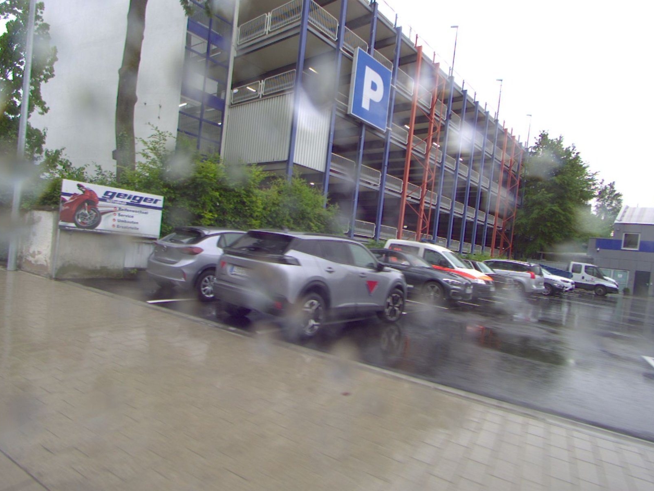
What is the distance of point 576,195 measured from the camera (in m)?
42.0

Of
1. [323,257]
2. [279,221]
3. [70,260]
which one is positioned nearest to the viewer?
[323,257]

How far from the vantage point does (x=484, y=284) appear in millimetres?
14016

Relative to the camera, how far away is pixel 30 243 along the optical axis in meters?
8.54

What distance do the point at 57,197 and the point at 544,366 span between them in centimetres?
997

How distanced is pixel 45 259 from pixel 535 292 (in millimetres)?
19450

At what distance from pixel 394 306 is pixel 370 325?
0.72 meters

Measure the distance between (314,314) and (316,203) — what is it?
9804mm

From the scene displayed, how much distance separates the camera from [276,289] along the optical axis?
558cm

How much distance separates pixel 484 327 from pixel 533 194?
120ft

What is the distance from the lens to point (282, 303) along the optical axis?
18.2 feet

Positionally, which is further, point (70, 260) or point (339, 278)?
point (70, 260)

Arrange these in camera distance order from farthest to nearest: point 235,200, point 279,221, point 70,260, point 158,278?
point 279,221 → point 235,200 → point 70,260 → point 158,278

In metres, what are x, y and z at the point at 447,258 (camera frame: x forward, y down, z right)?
(14.62, 0.47, 4.30)

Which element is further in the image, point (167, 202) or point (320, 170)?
point (320, 170)

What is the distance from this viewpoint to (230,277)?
6.02 meters

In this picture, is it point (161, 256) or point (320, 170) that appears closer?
point (161, 256)

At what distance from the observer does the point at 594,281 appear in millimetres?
30702

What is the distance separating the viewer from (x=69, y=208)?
827 cm

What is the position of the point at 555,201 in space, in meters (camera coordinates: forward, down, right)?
(39.49, -4.06, 21.75)

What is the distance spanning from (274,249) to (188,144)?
21.8 feet

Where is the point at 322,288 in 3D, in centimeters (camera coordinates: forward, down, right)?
(612, 63, -7)

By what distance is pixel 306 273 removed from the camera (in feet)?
18.9
